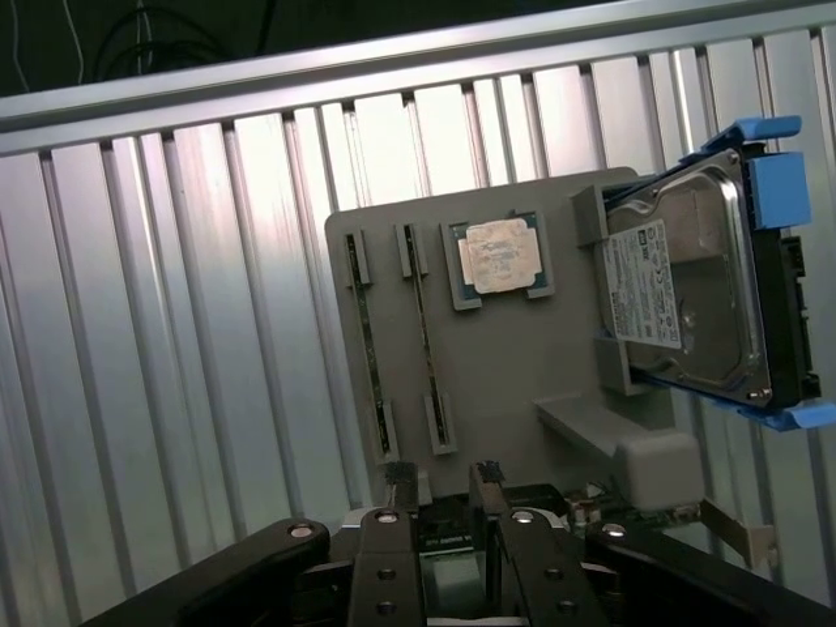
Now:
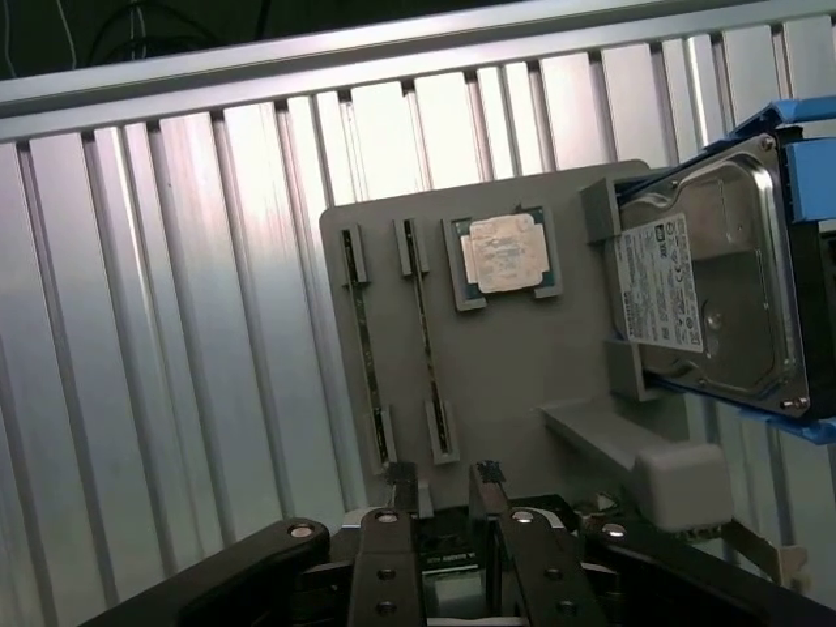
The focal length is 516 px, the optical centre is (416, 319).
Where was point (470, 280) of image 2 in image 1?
[467, 281]
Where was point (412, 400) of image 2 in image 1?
[412, 394]
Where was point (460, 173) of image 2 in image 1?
[457, 178]
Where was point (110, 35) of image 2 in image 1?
[117, 40]
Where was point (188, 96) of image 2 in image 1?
[200, 107]
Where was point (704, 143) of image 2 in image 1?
[688, 150]
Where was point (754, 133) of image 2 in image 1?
[721, 149]
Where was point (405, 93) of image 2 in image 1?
[405, 103]
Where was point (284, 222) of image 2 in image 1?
[290, 225]
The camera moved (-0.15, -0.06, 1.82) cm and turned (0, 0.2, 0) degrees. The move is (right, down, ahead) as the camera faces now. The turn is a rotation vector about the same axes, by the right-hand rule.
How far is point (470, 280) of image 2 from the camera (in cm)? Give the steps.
Match in image 1: (467, 281)
Lens distortion: small
Without the rotation = (467, 281) rotated by (0, -0.2, 0) degrees = (465, 281)
Disparity in x = 465 − 470 = -5 px, too small to triangulate
Depth ≈ 30.2 cm
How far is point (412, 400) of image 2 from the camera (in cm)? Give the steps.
Match in image 1: (412, 394)
Lens distortion: small
Without the rotation = (412, 394) rotated by (0, -0.2, 0) degrees = (410, 394)
Disparity in y = 394 − 400 = -6 px, too small to triangulate
Depth ≈ 31.3 cm
